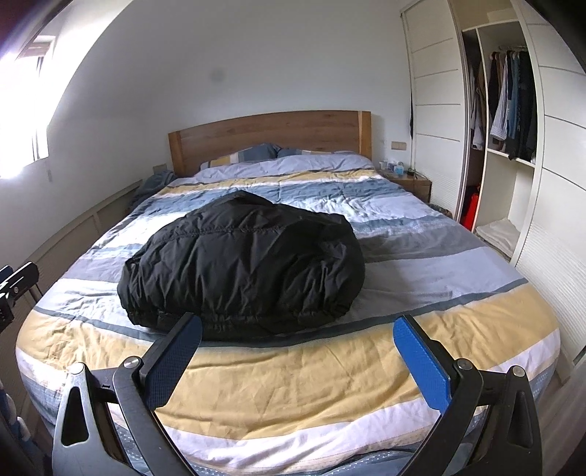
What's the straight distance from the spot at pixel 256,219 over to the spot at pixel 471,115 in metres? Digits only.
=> 1.674
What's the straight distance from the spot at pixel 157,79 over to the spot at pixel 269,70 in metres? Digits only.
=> 1.067
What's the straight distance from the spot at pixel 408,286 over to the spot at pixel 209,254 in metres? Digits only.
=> 0.415
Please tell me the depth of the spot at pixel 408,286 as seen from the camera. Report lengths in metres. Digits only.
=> 0.460
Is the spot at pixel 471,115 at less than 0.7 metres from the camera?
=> no
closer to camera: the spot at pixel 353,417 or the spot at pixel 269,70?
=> spot at pixel 353,417
